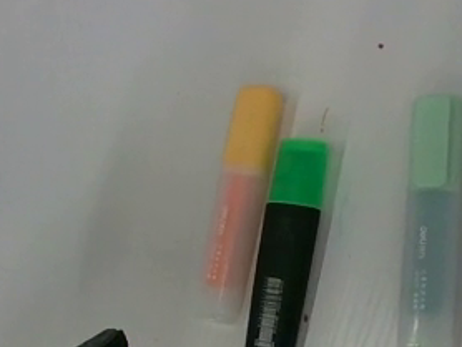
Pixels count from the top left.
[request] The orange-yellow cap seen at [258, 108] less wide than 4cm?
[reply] yes
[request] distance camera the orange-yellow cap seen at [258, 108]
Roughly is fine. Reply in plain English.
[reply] The orange-yellow cap seen at [258, 108] lies at roughly 32cm from the camera.
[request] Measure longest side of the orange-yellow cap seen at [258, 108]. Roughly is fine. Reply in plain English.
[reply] At full length, the orange-yellow cap seen at [258, 108] measures close to 4cm.
